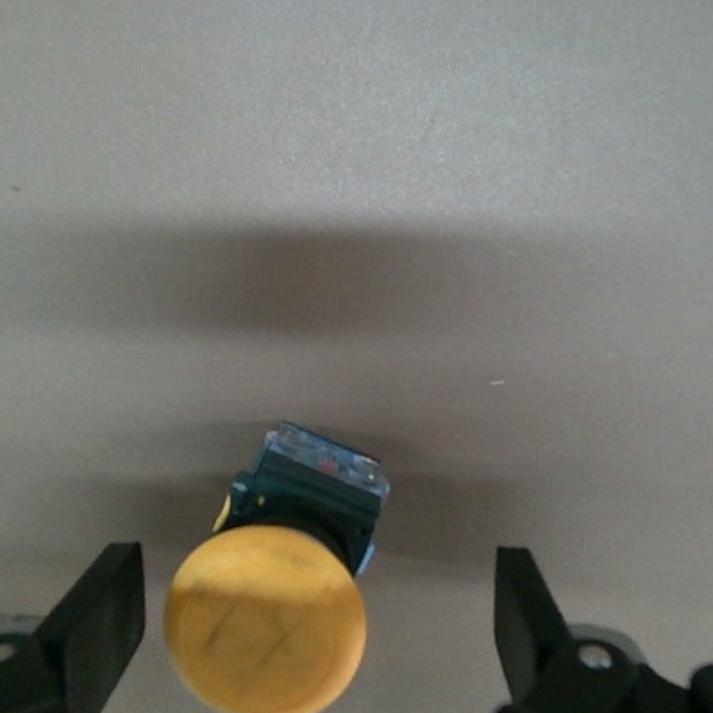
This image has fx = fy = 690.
The yellow button seen at (x=265, y=617) within 0.08 m of the fingers' ends? Yes
